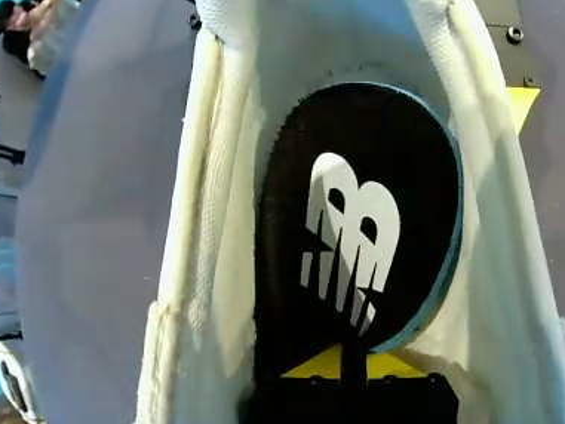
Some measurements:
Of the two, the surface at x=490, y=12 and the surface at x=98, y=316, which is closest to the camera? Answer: the surface at x=490, y=12
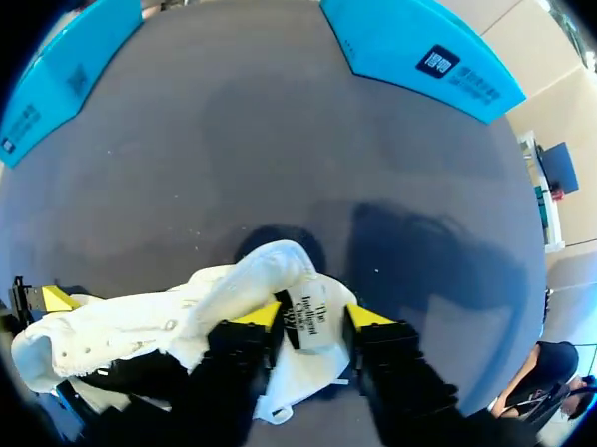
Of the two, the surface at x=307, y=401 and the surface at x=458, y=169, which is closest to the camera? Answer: the surface at x=307, y=401
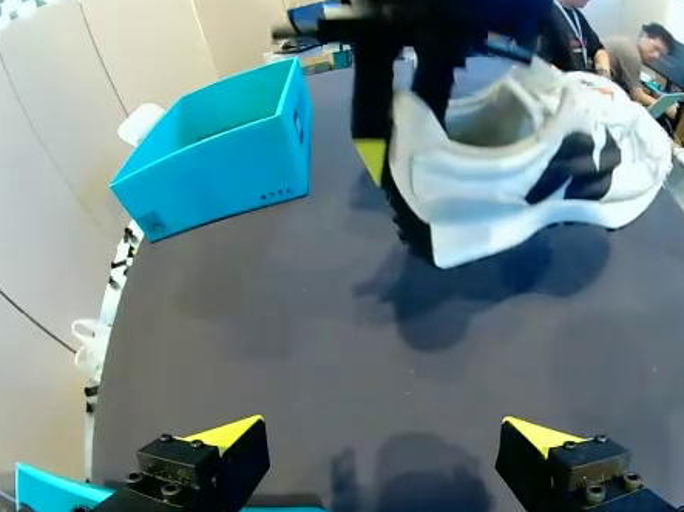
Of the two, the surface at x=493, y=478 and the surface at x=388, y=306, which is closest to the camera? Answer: the surface at x=493, y=478
